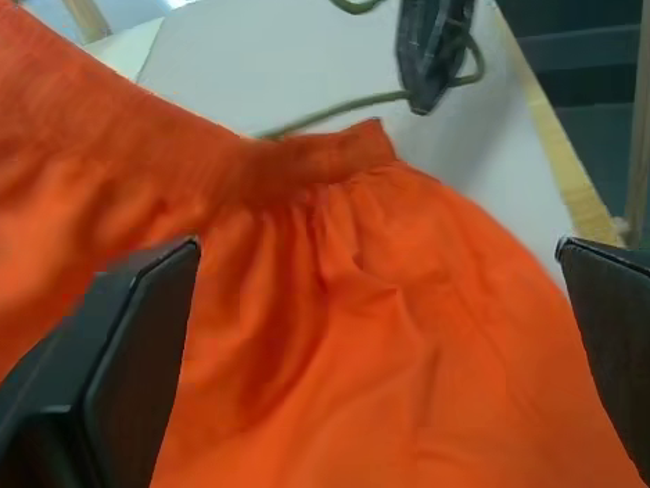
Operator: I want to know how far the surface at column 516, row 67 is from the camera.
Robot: It's about 15.3 inches away.
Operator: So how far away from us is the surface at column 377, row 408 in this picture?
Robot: 9.2 inches from the camera.
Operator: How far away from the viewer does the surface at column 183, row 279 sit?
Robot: The camera is 3.7 inches from the surface at column 183, row 279.
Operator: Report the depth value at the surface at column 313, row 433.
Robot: Somewhere near 9.3 inches.
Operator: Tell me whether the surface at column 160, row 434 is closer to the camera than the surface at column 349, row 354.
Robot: yes
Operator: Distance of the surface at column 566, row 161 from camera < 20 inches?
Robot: yes
